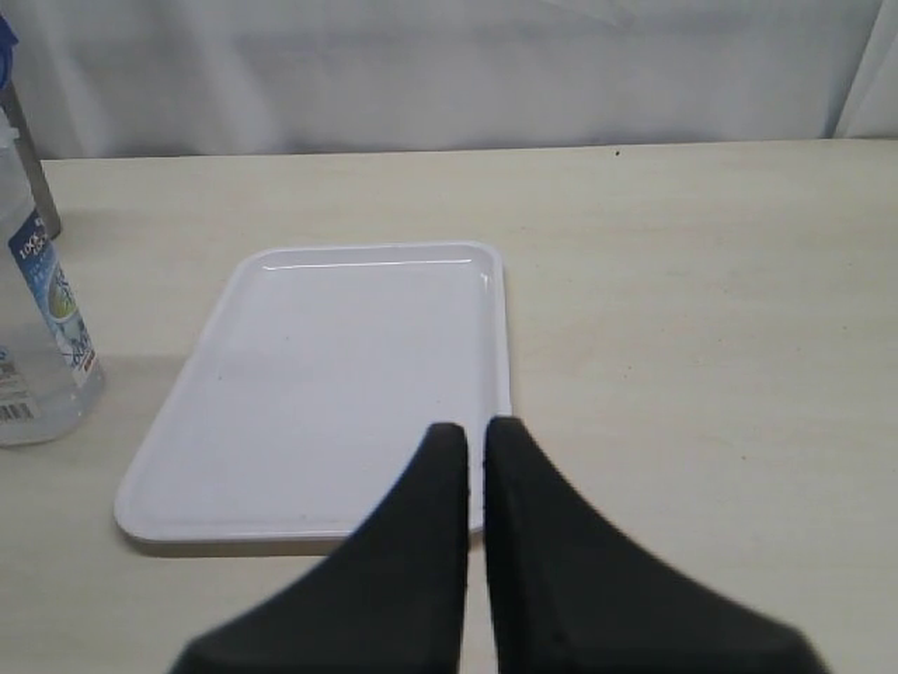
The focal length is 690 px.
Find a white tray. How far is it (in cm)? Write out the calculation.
Position in the image: (331, 351)
Opposite edges: (167, 399), (508, 386)
Size in pixels = √((508 − 167)² + (399 − 386)²) = 341 px
Actual size ≈ 19.4 cm
Distance from the camera = focal length × actual size / size in pixels = 690 × 19.4 / 341 = 39.3 cm
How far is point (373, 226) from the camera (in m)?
0.569
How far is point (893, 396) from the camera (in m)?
0.386
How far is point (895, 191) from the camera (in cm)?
58.6
